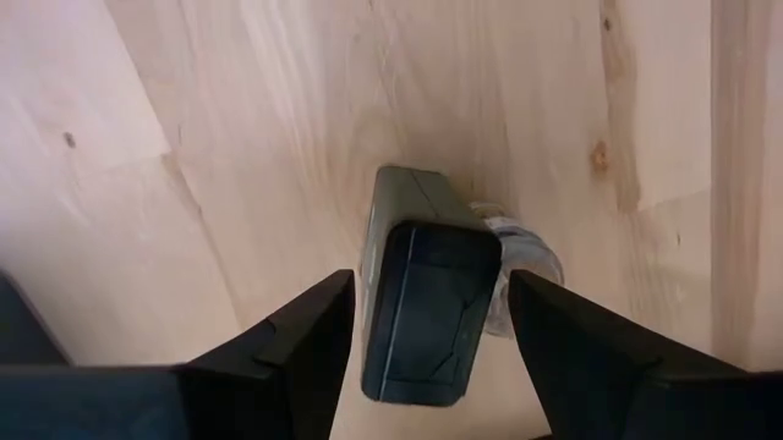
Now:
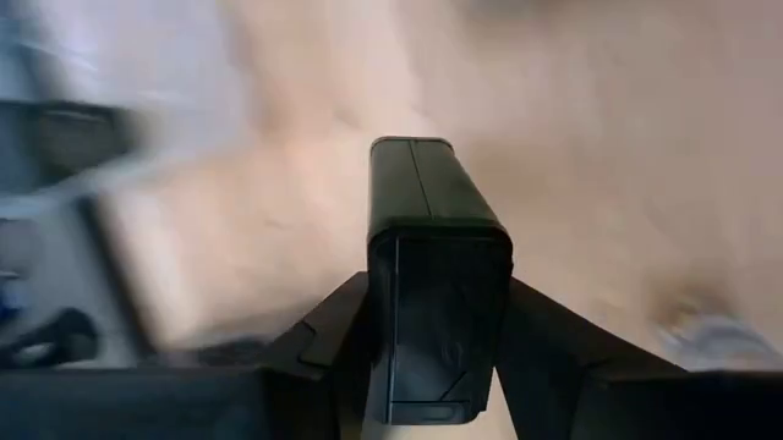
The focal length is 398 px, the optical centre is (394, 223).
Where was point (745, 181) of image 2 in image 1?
[521, 41]
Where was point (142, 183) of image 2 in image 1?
out of view
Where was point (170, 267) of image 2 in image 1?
out of view
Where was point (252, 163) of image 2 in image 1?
out of view
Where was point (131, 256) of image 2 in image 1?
out of view
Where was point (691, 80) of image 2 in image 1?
out of view
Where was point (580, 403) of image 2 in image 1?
on the gripper
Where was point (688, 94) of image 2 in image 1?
out of view
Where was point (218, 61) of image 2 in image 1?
out of view
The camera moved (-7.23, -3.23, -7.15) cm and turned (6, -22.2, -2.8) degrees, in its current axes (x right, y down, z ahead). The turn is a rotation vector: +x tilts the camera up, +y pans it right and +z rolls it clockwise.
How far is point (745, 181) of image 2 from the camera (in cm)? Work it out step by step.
Same point in image 1: (521, 41)
Lens distortion: small
With the camera's turn undone = (521, 41) rotated by (-6, 22.2, 2.8) degrees = (725, 65)
Shift in y = 65 - 181 = -116 px
Pixels from centre = 65 - 223 = -158 px
Depth = (focal length · move down - pixels from centre · move ahead) / shift = (398 · (-3.23) - (-158) · (-7.15)) / (-116) = (-1285.54 - 1129.7) / (-116) = -2415.24 / (-116) = 20.8 cm
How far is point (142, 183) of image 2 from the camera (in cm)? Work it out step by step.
Same point in image 1: out of view, so can't triangulate
Estimated depth ≈ 32.8 cm
